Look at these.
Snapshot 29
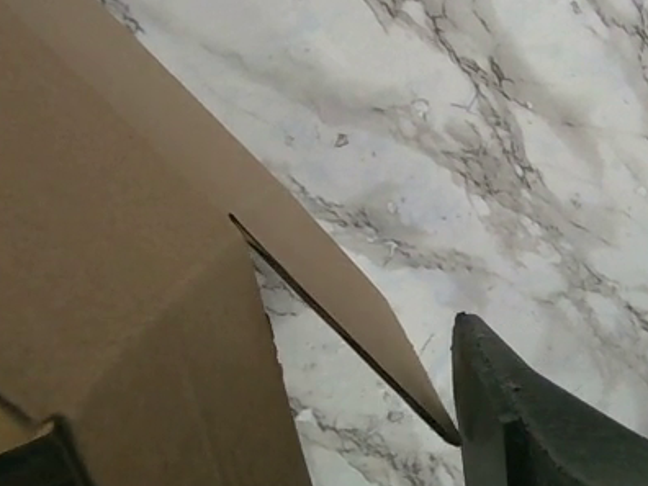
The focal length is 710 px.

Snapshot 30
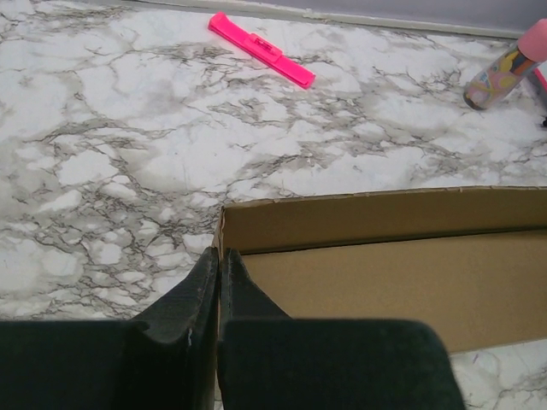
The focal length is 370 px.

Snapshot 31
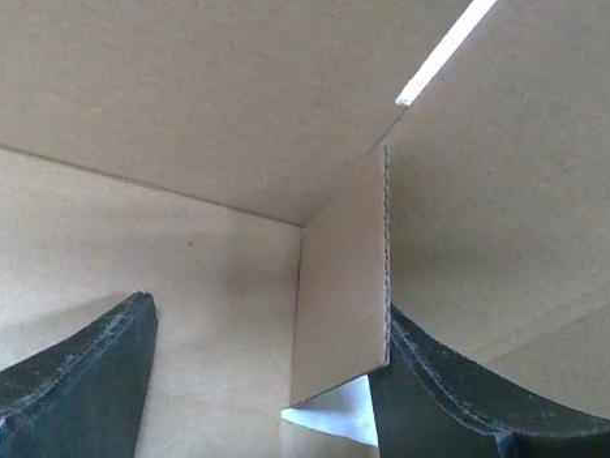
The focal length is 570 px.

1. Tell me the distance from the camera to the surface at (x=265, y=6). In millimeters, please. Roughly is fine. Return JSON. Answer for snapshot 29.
{"result_mm": 347}
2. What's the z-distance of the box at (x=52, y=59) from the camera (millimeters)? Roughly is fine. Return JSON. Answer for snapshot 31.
{"result_mm": 123}
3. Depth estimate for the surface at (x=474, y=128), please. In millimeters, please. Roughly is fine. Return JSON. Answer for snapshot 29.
{"result_mm": 362}
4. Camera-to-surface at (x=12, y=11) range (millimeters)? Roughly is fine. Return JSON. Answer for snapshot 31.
{"result_mm": 112}
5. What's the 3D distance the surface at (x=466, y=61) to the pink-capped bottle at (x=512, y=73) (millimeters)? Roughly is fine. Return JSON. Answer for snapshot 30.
{"result_mm": 119}
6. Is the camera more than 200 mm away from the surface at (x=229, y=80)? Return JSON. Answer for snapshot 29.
{"result": true}
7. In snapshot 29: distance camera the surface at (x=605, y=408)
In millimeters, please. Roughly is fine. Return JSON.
{"result_mm": 366}
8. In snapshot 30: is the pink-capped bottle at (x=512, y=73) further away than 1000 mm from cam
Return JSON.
{"result": false}
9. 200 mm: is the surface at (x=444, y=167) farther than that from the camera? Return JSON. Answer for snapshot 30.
{"result": true}
